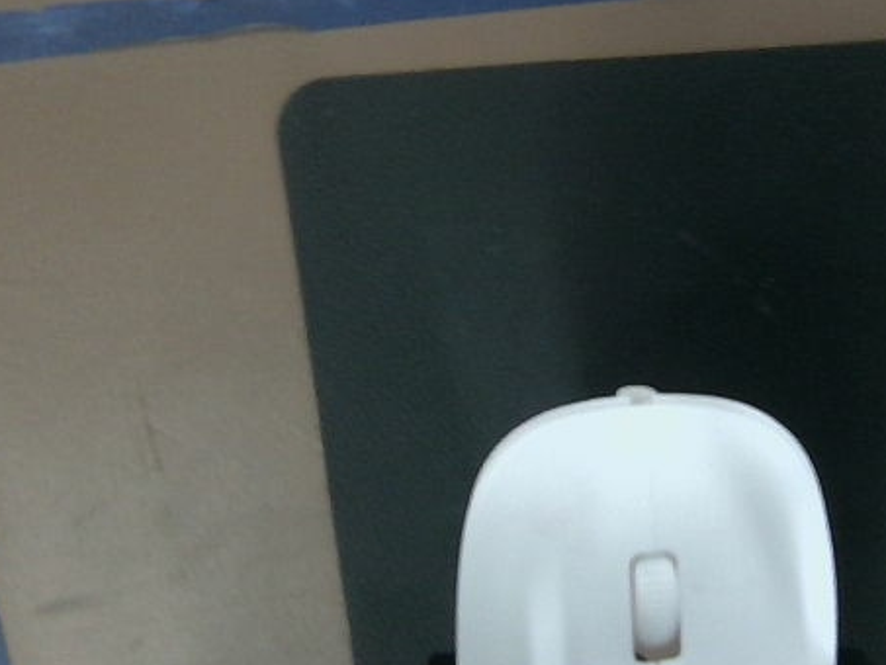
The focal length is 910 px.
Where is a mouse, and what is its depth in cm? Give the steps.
Position in the image: (646, 615)
Edge pixels: (456, 606), (836, 628)
Size in pixels = sqrt((836 - 456)^2 + (628 - 606)^2) = 381 px
Real size: about 5.9 cm
Distance from the camera = focal length * real size / size in pixels = 910 * 5.9 / 381 = 14.1 cm
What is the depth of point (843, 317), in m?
0.20
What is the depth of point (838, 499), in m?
0.21
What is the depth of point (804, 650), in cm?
14.0
